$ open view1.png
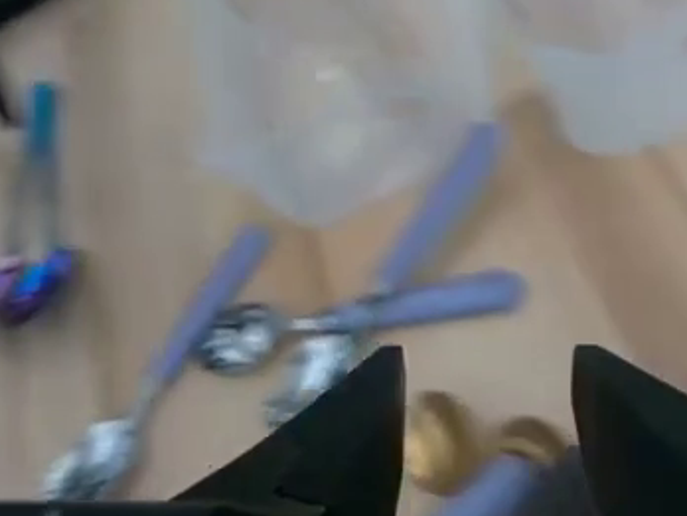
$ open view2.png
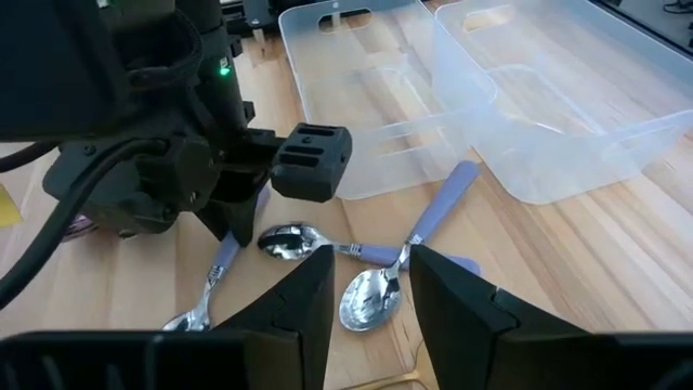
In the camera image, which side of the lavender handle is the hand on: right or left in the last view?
Left.

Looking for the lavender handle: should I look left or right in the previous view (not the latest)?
Right.

